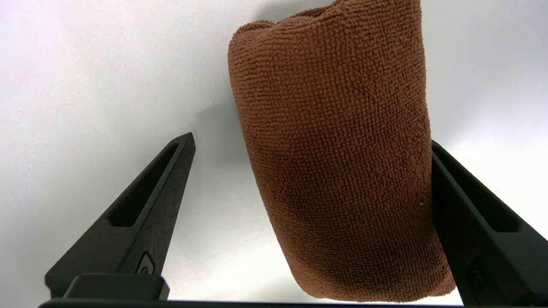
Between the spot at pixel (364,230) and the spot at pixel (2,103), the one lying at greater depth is the spot at pixel (2,103).
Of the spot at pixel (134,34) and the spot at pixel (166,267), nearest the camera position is the spot at pixel (134,34).
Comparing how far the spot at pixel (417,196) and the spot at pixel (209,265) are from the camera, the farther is the spot at pixel (209,265).
